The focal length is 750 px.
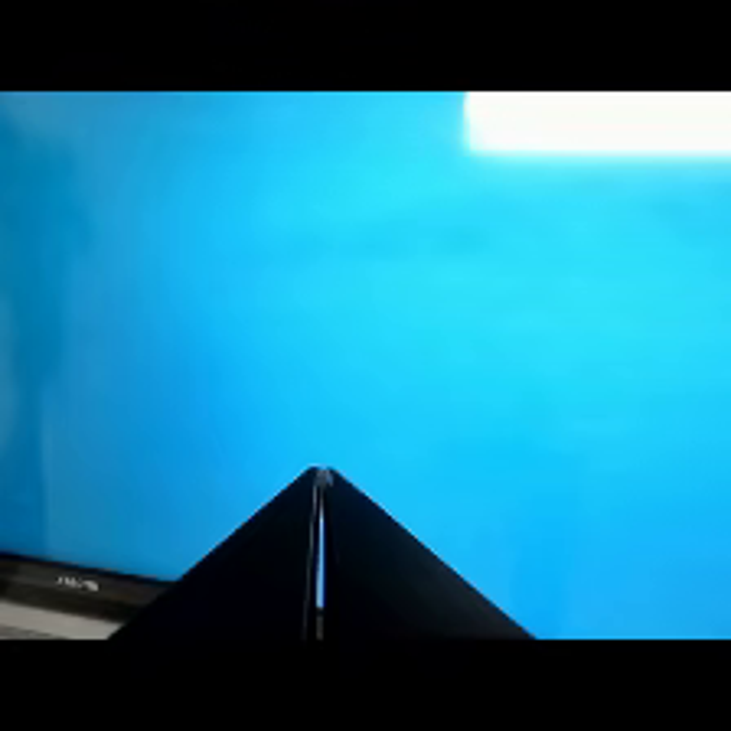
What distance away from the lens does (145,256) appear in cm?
46.4

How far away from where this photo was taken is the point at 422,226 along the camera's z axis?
0.427 m

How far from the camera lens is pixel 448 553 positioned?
441mm

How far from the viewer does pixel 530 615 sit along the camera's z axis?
1.423ft

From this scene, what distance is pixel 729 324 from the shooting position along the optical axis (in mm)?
403

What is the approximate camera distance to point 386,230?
42.8cm
